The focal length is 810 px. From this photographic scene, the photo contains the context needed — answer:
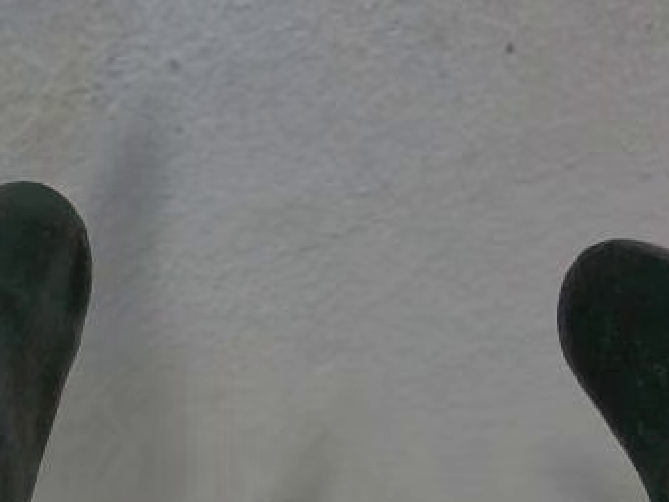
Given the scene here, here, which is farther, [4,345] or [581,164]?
[581,164]

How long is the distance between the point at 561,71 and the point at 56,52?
125 millimetres

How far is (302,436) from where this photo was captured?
0.808ft

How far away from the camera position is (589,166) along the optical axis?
22.9 centimetres

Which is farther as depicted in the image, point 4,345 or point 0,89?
point 0,89

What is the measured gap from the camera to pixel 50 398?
0.289ft

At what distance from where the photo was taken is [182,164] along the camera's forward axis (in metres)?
0.18

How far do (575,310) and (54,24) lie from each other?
0.355 feet

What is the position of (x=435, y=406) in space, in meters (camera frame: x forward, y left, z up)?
(0.263, -0.031, -0.049)

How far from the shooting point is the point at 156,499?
235mm

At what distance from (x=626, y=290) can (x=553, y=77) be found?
0.12 metres

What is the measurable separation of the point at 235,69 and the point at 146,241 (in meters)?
0.05

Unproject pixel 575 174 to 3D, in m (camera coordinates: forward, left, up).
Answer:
(0.229, -0.066, 0.022)

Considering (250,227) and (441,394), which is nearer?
(250,227)

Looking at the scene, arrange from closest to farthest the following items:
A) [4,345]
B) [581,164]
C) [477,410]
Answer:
[4,345]
[581,164]
[477,410]

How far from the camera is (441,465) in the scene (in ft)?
0.92

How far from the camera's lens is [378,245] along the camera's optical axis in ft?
0.71

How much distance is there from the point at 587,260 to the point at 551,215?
13.2cm

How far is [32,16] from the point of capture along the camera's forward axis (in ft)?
0.48

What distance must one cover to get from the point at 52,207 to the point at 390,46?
0.11 meters

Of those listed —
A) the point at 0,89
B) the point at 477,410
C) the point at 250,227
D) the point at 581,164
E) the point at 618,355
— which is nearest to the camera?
the point at 618,355

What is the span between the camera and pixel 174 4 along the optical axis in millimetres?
158

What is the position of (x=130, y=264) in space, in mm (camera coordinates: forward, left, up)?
(188, 49, -3)
